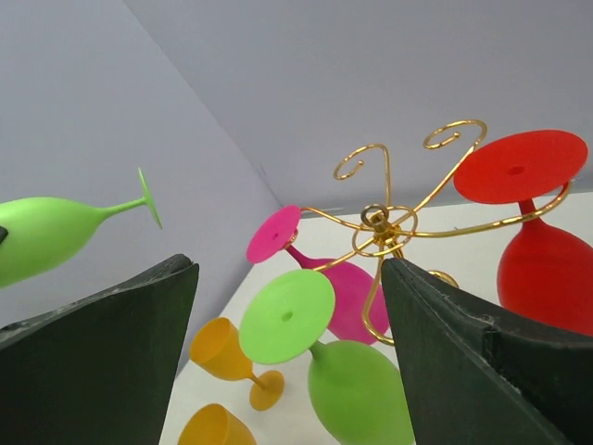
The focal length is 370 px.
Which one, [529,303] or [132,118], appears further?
[132,118]

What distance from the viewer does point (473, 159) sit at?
25.4cm

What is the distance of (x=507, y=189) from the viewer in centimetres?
21.8

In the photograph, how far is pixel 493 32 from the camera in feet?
1.730

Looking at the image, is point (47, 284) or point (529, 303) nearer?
point (529, 303)

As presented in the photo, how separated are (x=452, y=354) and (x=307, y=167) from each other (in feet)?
2.872

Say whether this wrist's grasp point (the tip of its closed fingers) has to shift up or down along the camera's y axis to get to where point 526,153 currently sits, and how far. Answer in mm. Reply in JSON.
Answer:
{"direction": "up", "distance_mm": 61}

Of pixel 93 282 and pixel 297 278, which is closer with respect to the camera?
pixel 297 278

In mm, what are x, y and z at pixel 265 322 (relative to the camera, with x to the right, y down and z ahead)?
(-20, 71, 251)

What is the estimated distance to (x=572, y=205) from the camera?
59.2 centimetres

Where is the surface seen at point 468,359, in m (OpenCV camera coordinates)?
(0.038, 0.030, 0.078)

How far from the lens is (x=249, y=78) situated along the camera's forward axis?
0.811 meters

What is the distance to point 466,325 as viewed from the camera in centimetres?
7.9

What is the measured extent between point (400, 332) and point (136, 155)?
812 mm

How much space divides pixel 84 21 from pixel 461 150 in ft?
2.651

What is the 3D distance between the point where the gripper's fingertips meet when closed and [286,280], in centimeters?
12.5

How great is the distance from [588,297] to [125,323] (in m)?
0.280

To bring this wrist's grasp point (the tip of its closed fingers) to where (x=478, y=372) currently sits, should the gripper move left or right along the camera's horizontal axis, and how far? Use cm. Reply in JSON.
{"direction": "right", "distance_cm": 4.1}

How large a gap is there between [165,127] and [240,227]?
1.070 feet

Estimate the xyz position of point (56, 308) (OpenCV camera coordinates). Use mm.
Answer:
(-455, 170, 690)

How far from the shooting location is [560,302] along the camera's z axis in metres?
0.240

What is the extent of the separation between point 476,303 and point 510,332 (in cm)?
2.4

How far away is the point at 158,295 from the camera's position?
0.111 metres

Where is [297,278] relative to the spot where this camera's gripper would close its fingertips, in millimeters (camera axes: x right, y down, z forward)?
(5, 24, 118)

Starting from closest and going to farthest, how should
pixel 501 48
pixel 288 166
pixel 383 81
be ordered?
pixel 501 48
pixel 383 81
pixel 288 166

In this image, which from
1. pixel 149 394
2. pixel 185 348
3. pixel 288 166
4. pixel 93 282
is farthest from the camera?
pixel 288 166

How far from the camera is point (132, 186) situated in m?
0.804
